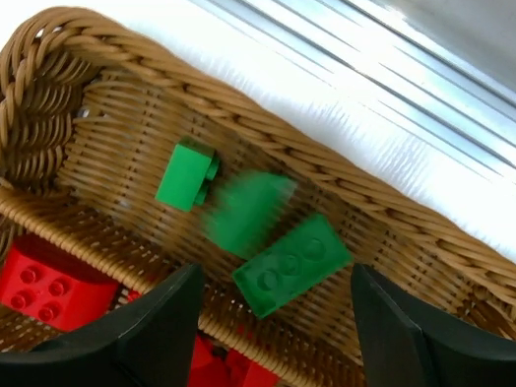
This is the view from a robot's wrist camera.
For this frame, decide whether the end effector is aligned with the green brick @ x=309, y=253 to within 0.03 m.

no

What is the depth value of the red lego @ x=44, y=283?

The camera is 0.208 m from the red lego @ x=44, y=283.

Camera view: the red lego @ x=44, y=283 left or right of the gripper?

That's left.

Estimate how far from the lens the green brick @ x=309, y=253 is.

It's 0.204 m away.

